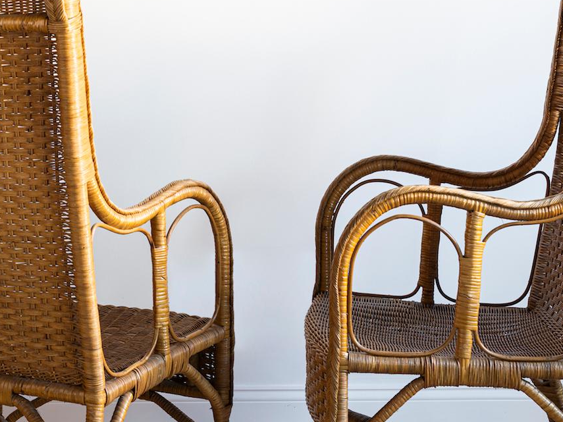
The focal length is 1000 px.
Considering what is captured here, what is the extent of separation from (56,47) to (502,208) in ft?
2.26

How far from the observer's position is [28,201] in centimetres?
137

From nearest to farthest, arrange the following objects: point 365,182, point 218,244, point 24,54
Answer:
point 24,54 → point 218,244 → point 365,182

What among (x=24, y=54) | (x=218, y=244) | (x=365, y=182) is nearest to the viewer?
(x=24, y=54)

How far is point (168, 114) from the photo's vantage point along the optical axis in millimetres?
2293

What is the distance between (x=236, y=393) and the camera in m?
2.32

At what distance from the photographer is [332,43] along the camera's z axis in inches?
90.3

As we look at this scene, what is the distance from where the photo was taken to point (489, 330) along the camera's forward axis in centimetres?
175

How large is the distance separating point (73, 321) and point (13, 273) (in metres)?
0.11

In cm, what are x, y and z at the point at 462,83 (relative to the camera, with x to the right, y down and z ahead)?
(42, -29, 231)

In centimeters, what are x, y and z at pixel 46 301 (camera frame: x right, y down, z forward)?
(-33, 13, 140)

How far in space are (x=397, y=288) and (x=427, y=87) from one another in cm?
47

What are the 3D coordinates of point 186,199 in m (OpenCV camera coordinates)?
(-0.16, -0.02, 1.65)

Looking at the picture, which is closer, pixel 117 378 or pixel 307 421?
pixel 117 378

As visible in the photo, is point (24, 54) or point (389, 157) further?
point (389, 157)

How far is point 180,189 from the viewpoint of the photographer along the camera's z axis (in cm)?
159

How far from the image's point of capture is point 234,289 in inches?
92.0

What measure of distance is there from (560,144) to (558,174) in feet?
0.23

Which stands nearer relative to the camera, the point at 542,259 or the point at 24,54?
the point at 24,54

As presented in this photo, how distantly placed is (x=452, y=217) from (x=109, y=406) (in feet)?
3.27

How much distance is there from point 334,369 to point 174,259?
82cm

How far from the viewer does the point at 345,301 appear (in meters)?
1.55

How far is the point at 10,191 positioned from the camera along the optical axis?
1374 mm
